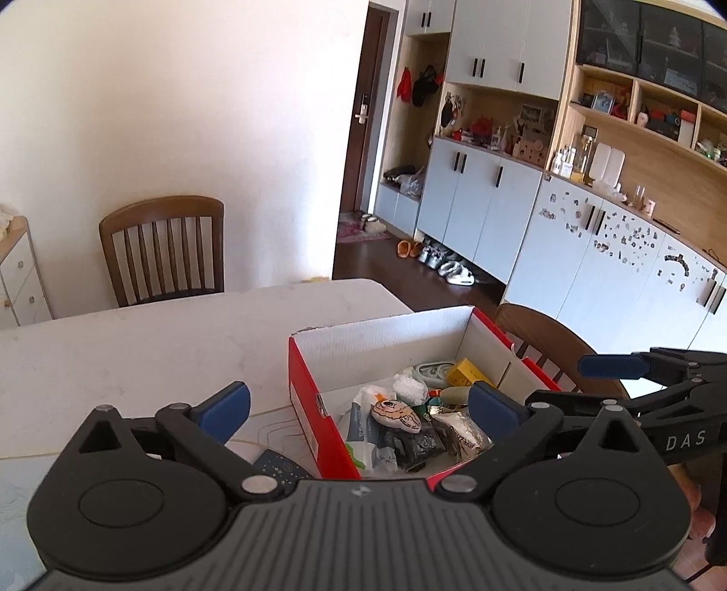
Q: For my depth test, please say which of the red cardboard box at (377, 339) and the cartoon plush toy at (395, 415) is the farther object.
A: The red cardboard box
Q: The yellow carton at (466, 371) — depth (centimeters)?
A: Roughly 45.2 cm
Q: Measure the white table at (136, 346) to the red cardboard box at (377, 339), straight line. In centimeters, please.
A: Roughly 37.9 cm
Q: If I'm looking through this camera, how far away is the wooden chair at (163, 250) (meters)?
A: Roughly 1.051 m
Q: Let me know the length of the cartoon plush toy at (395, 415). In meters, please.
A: Roughly 0.057 m
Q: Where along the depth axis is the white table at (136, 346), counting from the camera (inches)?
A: Roughly 17.7 in
